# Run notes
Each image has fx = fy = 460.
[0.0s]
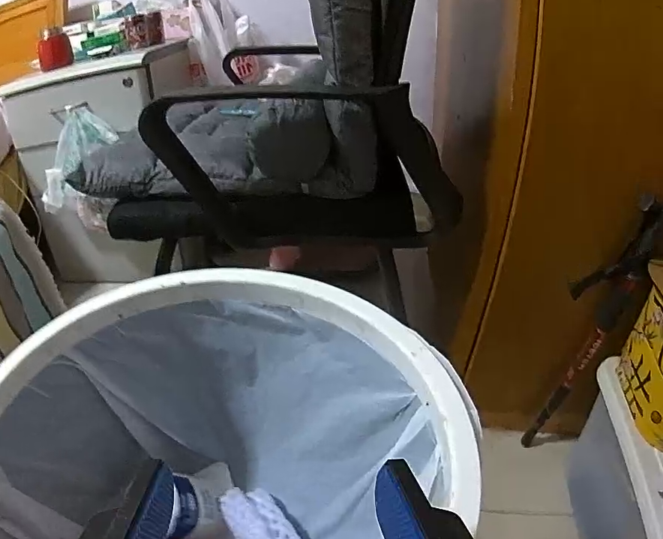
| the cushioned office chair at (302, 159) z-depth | 544mm |
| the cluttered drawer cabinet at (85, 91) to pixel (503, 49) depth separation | 309mm |
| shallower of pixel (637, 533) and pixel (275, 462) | pixel (275, 462) |
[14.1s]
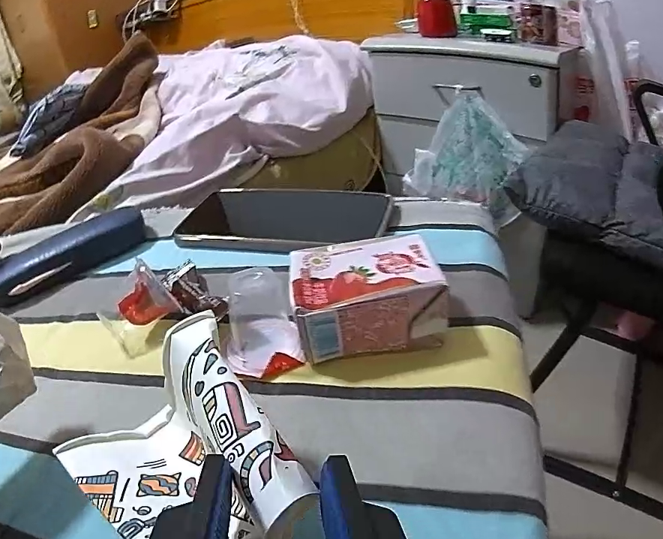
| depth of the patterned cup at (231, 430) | 117mm |
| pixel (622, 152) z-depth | 577mm |
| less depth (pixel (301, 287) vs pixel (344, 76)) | pixel (301, 287) |
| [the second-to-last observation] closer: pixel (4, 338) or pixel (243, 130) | pixel (4, 338) |
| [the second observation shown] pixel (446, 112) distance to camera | 803mm |
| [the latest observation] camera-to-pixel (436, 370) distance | 201mm |
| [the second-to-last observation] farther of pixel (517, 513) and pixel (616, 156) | pixel (517, 513) |
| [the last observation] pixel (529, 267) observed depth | 878mm |
